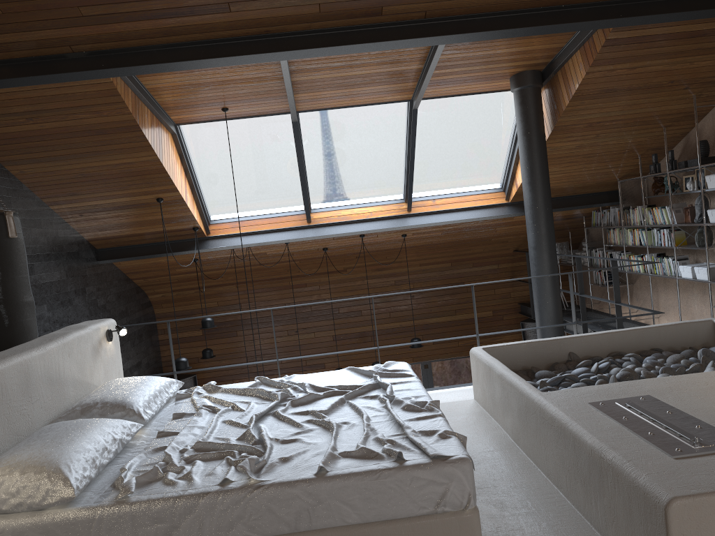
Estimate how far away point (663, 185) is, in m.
6.983
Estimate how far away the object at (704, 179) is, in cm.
627.9
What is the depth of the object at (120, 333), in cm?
412.3
